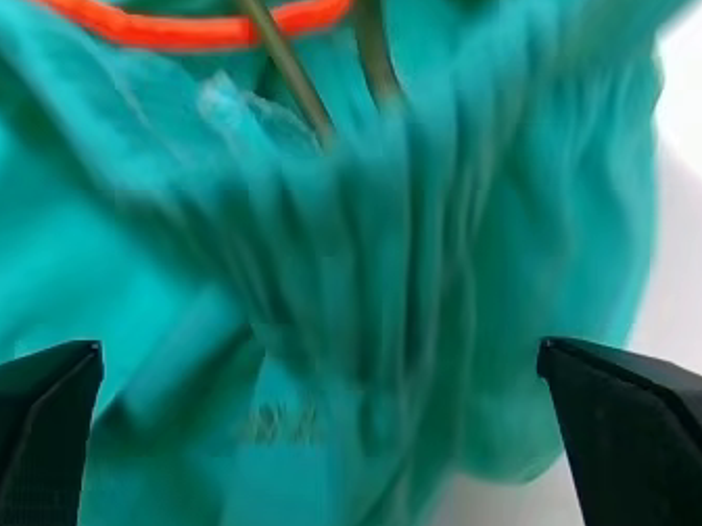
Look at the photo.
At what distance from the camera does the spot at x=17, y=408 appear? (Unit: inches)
2.9 inches
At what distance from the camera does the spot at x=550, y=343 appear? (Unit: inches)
4.0 inches
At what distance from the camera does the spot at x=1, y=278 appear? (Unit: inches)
4.7 inches
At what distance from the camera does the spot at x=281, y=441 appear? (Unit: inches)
4.1 inches
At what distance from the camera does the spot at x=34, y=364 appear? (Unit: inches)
3.4 inches
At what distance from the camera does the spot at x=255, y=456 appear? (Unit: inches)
4.1 inches
